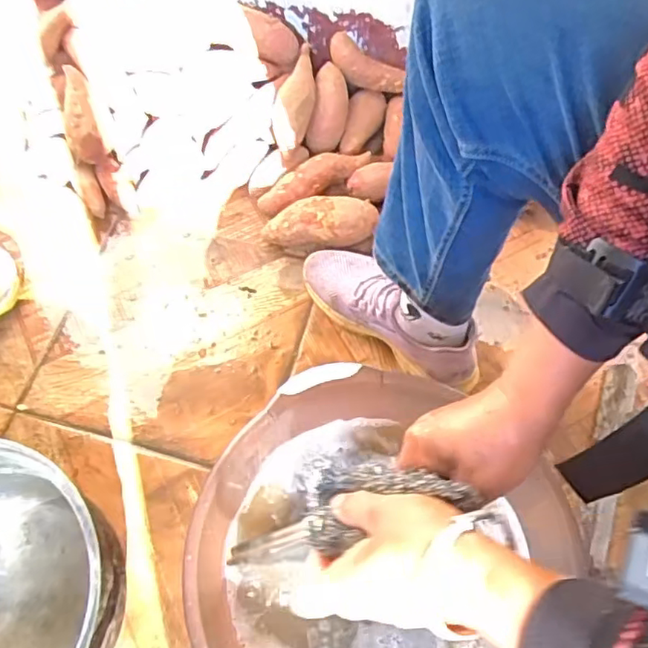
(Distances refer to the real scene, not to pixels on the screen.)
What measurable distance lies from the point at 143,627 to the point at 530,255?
0.653 metres

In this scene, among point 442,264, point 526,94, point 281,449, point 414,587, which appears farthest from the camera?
point 281,449

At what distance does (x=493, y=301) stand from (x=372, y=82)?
1.186 ft

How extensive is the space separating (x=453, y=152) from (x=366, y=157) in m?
0.424

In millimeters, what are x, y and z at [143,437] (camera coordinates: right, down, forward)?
(-212, 133, 697)

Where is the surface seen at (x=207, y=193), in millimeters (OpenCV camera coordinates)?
(-169, -190, 863)

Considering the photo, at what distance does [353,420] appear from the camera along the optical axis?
0.636 metres

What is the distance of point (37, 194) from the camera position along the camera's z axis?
32.81 inches

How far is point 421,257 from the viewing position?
571mm

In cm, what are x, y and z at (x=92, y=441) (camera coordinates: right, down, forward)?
(-27.3, 13.9, 69.9)

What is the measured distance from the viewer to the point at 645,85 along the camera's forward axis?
288mm

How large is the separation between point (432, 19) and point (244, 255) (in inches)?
18.63

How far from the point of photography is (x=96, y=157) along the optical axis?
2.701 ft

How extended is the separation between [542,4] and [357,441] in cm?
43.0

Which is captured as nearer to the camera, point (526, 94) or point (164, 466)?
point (526, 94)

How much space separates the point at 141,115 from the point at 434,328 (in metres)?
0.519

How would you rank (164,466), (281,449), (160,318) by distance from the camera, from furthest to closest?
(160,318), (164,466), (281,449)

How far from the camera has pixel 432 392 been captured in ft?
1.928

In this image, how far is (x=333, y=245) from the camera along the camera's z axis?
2.587 ft

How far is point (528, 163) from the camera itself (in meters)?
0.404

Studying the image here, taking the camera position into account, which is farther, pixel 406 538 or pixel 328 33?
pixel 328 33

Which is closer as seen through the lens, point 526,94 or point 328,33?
point 526,94

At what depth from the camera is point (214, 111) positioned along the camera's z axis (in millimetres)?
852
